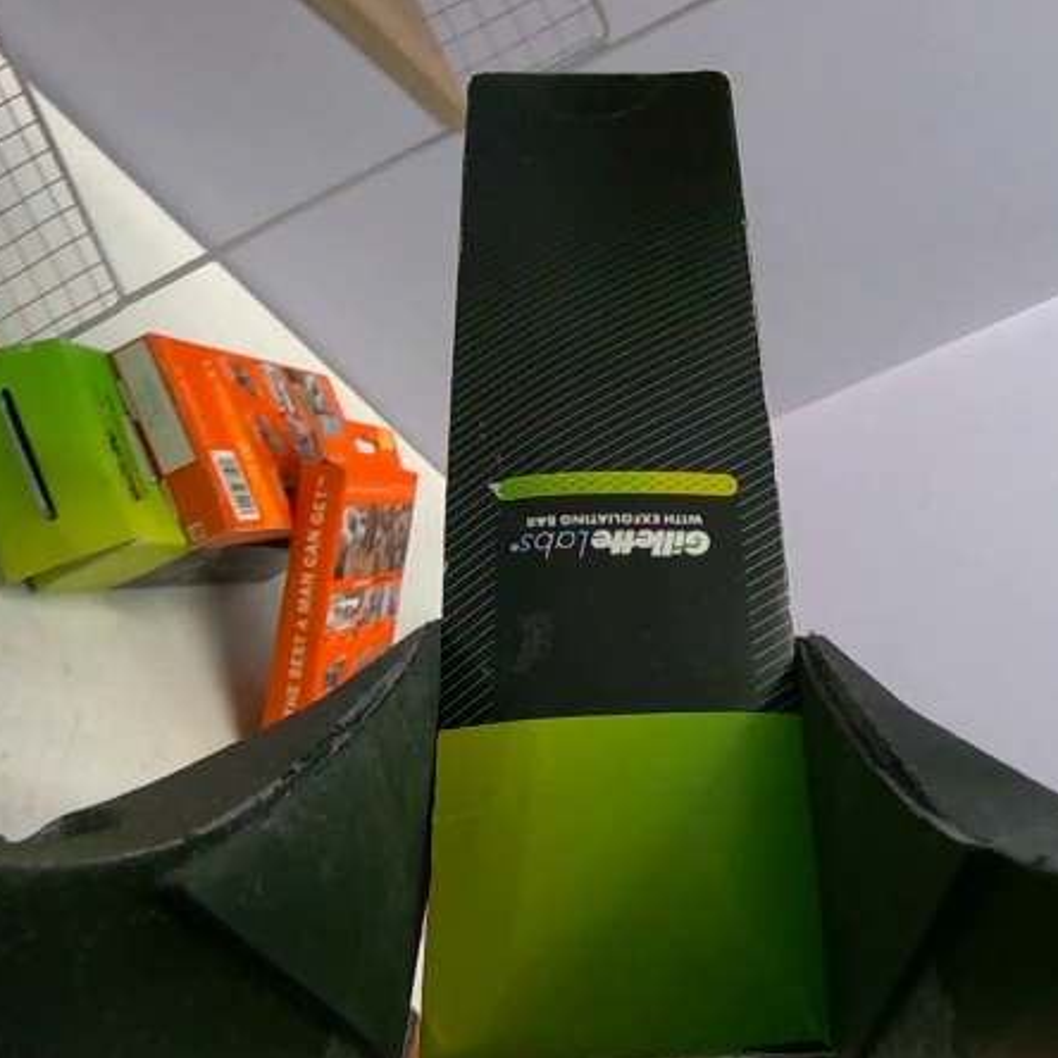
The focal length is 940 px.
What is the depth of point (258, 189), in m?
0.659
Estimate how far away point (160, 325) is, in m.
0.576
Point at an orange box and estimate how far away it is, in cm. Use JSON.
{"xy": [227, 420], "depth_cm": 44.9}
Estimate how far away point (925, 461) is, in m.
0.998
